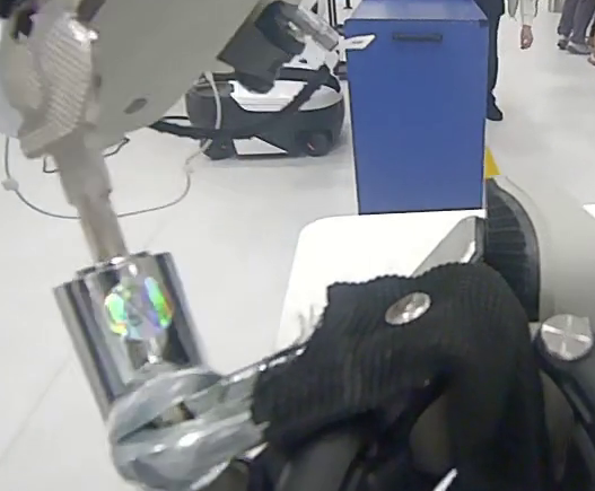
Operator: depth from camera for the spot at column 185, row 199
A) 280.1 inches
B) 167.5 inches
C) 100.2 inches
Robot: C
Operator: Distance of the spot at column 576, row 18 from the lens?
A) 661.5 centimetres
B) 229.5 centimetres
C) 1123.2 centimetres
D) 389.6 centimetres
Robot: D
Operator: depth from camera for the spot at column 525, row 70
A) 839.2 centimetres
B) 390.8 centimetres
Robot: B
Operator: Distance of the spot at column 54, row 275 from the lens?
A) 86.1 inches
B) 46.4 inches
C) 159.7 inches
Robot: A
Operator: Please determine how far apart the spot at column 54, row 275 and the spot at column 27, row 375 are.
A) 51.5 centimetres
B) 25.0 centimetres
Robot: A
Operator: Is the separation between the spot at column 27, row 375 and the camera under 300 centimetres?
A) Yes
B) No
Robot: A
